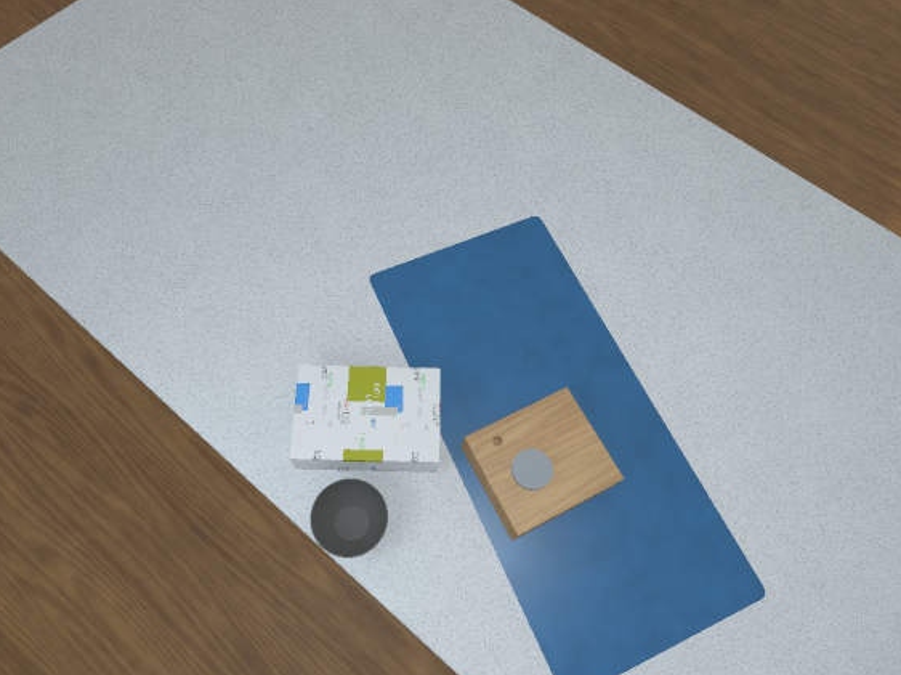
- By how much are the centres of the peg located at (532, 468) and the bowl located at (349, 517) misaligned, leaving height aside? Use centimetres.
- 24 cm
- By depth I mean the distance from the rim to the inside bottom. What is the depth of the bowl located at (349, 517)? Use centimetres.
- 5 cm
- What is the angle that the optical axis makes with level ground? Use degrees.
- 65 degrees
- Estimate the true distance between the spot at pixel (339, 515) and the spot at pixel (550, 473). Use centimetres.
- 28 cm
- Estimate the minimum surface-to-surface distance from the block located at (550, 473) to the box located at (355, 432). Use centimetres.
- 3 cm
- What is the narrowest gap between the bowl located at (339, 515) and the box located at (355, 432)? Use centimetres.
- 2 cm
